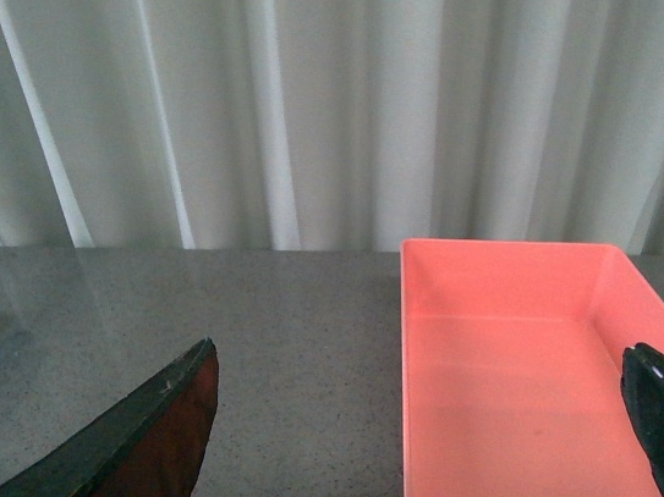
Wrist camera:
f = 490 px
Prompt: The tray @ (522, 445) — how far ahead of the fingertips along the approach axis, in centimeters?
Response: 19.9 centimeters

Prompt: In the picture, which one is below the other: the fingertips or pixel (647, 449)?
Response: pixel (647, 449)

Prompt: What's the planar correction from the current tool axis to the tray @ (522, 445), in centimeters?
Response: 12.1 centimeters to the right; 28.6 centimeters down

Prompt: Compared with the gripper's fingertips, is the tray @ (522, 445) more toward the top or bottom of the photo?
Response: bottom

